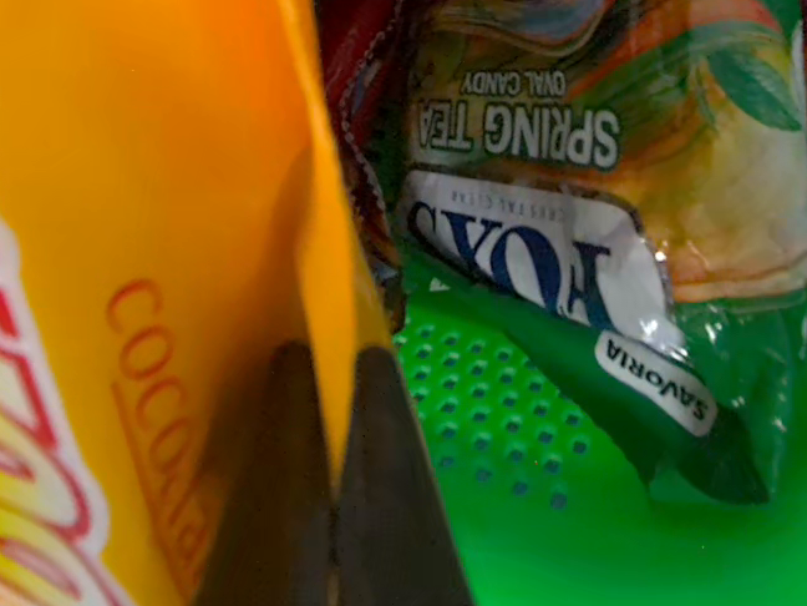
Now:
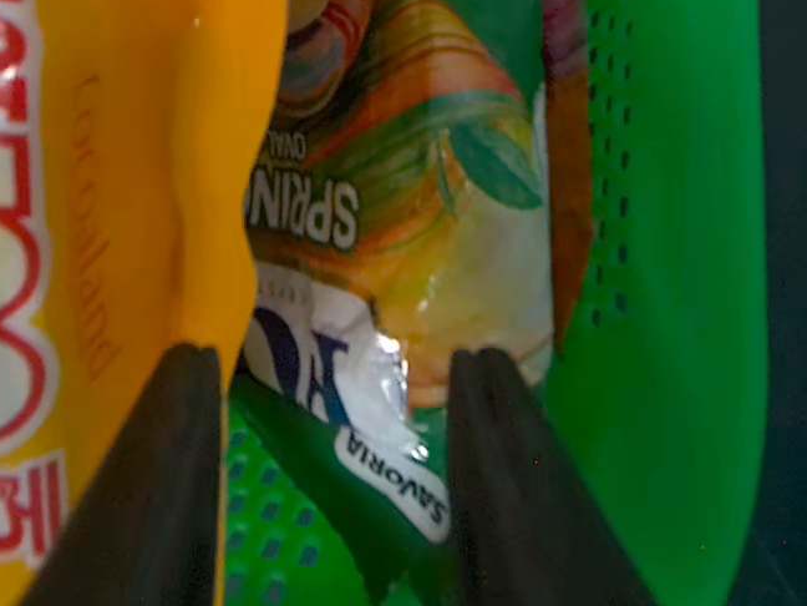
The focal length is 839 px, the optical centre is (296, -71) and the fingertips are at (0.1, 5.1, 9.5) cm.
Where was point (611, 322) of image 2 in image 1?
out of view
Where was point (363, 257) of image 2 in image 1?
[623, 173]
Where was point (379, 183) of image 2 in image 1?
[639, 107]
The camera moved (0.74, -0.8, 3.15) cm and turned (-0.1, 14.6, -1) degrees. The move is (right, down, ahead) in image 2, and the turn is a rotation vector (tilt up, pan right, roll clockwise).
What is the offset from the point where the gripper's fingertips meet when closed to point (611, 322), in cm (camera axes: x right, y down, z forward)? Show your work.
In image 1: out of view, so can't triangulate
Estimated depth: about 13.9 cm
Right of the camera: about 5.2 cm
Down from the camera: about 6.1 cm
Offset = (right, down, depth) - fingertips = (5.2, 6.1, 13.9) - (0.1, 5.1, 9.5) = (5.1, 1.0, 4.4) cm
Between the fingers? no
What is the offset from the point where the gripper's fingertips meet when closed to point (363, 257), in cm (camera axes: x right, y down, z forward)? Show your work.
In image 1: (623, 173)
Lens distortion: small
With the camera's turn undone = (623, 173) rotated by (0.1, -14.6, 1) degrees = (390, 160)
Parallax in y = 160 - 257 = -97 px
Pixels from centre = 160 - (-71) = 231 px
Depth = (focal length * move down - pixels from centre * move ahead) / parallax = (839 * (-0.8) - 231 * 3.15) / (-97) = (-671.2 - 727.65) / (-97) = -1398.85 / (-97) = 14.4 cm
Right of the camera: about 1.1 cm
Down from the camera: about 5.3 cm
Offset = (right, down, depth) - fingertips = (1.1, 5.3, 14.4) - (0.1, 5.1, 9.5) = (1.0, 0.2, 4.9) cm
Between the fingers? no
